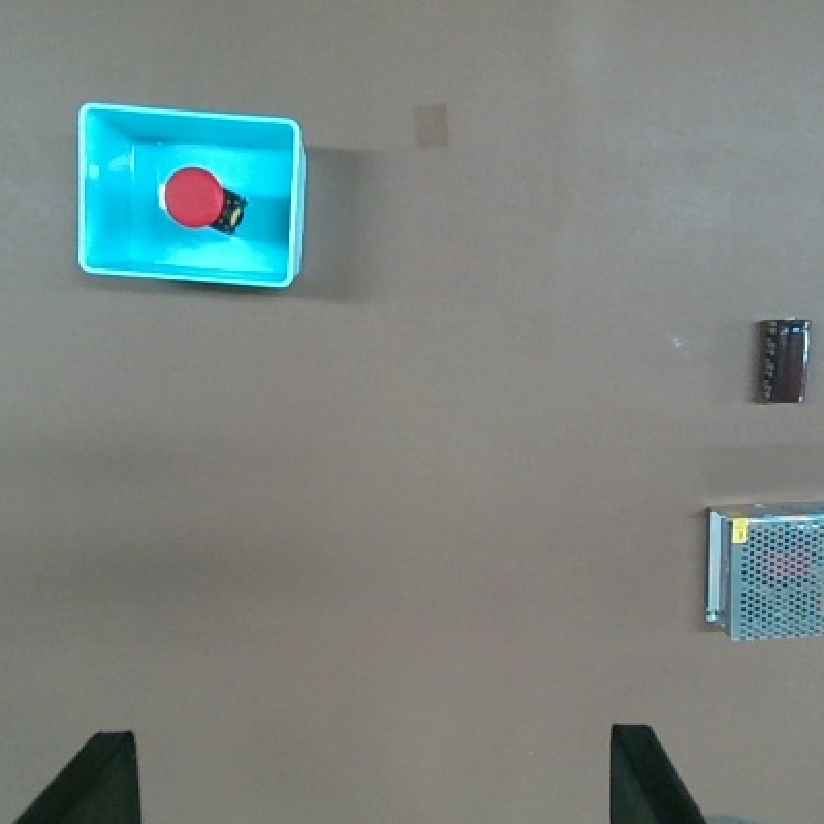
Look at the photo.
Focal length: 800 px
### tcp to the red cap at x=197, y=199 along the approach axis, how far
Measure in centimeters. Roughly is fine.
37 cm.

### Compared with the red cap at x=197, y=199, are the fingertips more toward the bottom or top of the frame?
Bottom.

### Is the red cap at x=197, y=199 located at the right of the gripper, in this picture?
No.

